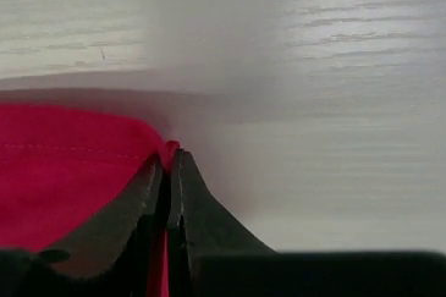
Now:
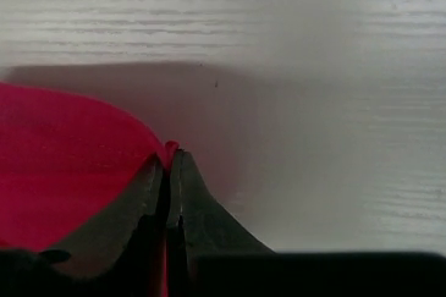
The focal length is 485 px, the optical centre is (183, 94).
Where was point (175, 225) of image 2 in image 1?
on the gripper
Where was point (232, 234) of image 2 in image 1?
on the gripper
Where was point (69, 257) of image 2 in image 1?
on the gripper
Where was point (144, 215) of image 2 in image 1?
on the gripper
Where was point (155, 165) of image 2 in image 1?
on the gripper
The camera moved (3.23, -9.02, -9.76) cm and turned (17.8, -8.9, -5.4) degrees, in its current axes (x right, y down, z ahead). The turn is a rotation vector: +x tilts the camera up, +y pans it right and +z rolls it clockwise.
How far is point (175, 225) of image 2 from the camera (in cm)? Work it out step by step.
In image 1: it moves with the camera, so can't triangulate
Estimated depth ≈ 8.9 cm
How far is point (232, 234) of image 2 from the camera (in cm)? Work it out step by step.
In image 1: it moves with the camera, so can't triangulate
Estimated depth ≈ 8.3 cm
